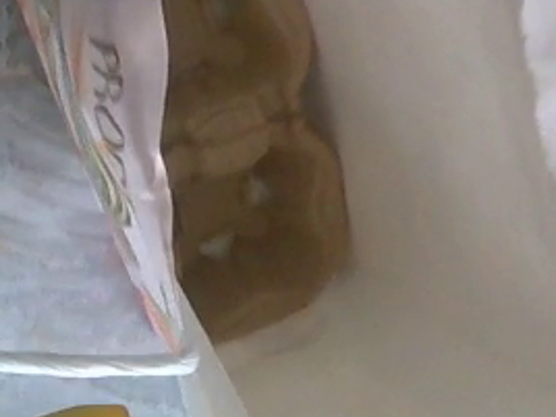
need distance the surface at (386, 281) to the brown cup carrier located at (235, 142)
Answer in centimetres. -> 10.0 centimeters
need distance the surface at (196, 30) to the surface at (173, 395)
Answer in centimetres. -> 20.3 centimeters
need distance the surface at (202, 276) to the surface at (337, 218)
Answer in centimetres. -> 7.4 centimeters
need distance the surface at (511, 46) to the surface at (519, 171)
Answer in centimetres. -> 4.5 centimeters
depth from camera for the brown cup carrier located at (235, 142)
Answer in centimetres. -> 37.5 centimeters
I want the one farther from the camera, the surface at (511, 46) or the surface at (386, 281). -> the surface at (386, 281)
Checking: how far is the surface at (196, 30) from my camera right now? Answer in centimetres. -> 36.2 centimeters
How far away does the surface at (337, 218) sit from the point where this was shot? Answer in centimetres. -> 42.5 centimeters
